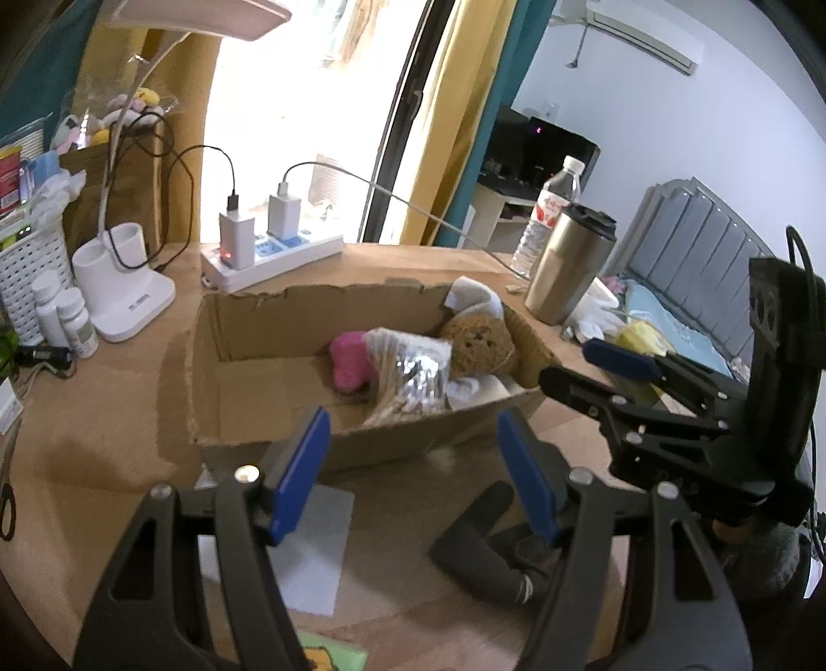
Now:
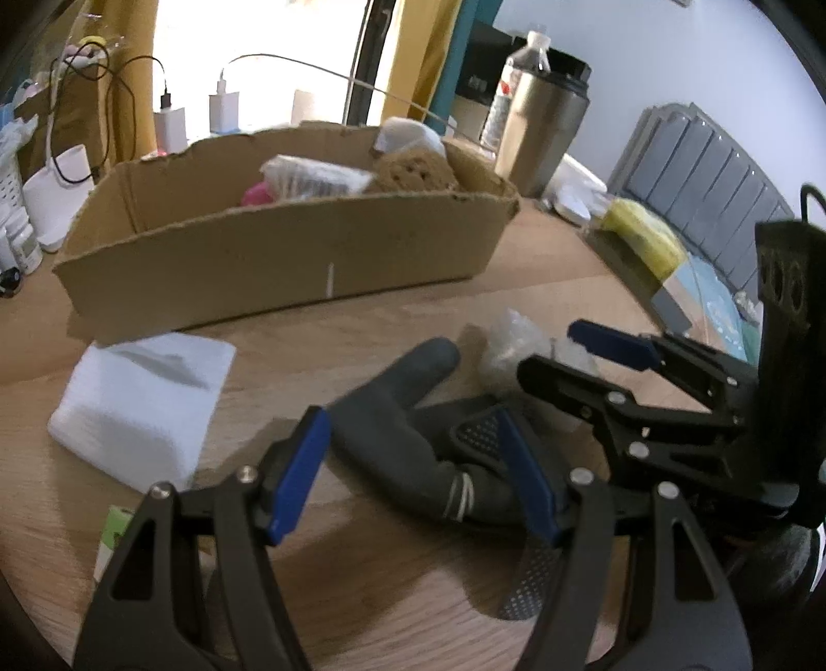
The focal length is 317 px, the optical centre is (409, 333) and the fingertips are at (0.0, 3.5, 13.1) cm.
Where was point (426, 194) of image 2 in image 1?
[503, 397]
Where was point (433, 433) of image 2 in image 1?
[503, 551]
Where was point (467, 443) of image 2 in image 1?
[525, 556]
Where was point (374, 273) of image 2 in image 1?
[456, 438]
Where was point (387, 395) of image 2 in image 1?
[470, 527]
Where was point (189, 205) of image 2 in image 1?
[277, 341]
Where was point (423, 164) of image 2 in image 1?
[489, 333]
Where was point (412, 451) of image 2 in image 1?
[493, 565]
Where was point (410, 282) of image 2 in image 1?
[477, 434]
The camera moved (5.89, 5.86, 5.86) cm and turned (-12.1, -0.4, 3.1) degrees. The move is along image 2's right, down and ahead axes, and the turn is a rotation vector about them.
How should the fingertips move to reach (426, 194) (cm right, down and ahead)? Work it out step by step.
Same point in image 1: (503, 397)
Lens distortion: too large to triangulate
Depth ≈ 13.6 cm
Right of the camera ≈ 0.7 cm
Down from the camera ≈ -6.4 cm
From the fingertips = (right, down, depth) - fingertips = (0.7, -6.4, 13.6) - (0.0, 3.5, 13.1) = (0.7, -9.9, 0.5) cm
Would closing now pinch that exact spot? no
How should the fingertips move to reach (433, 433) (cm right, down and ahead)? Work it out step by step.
Same point in image 1: (503, 551)
Lens distortion: too large to triangulate
Depth ≈ 13.0 cm
Right of the camera = (x - centre x) × depth / focal length = (433 - 409) × 13.0 / 317 = 1.0 cm
Down from the camera = (y - centre y) × depth / focal length = (433 - 333) × 13.0 / 317 = 4.1 cm
From the fingertips = (right, down, depth) - fingertips = (1.0, 4.1, 13.0) - (0.0, 3.5, 13.1) = (1.0, 0.6, -0.1) cm
Would closing now pinch that exact spot? yes
